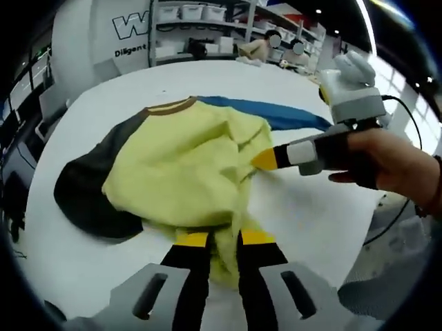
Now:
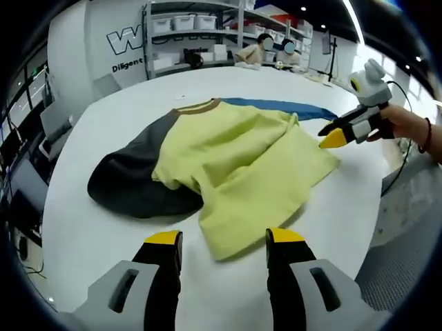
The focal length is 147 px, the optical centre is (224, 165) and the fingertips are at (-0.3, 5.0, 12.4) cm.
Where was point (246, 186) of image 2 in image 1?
[185, 213]
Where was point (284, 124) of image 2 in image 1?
[251, 135]
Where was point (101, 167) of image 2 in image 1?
[63, 176]
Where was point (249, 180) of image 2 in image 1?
[189, 206]
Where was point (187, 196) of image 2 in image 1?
[129, 218]
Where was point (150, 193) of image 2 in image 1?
[101, 208]
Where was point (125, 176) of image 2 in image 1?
[80, 188]
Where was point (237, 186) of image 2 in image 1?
[177, 213]
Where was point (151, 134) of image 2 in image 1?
[115, 137]
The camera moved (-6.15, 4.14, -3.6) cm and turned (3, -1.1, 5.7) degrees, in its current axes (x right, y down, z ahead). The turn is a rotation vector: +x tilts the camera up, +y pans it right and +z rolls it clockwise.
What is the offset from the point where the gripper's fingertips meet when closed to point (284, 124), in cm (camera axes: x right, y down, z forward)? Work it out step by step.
Same point in image 1: (251, 135)
Lens distortion: too large to triangulate
Depth by eye ~ 25.3 cm
Right of the camera ~ 11.4 cm
Down from the camera ~ -7.7 cm
From the fingertips = (right, down, depth) - fingertips = (11.4, -7.7, 25.3) - (-0.3, 5.0, 12.4) = (11.7, -12.7, 12.9) cm
Between the fingers? no
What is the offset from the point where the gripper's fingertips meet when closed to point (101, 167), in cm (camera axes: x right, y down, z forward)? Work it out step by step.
Same point in image 1: (63, 176)
Lens distortion: too large to triangulate
Depth by eye ~ 15.4 cm
Right of the camera ~ -17.4 cm
Down from the camera ~ 0.4 cm
From the fingertips = (right, down, depth) - fingertips = (-17.4, 0.4, 15.4) - (-0.3, 5.0, 12.4) = (-17.1, -4.6, 3.0) cm
Between the fingers? no
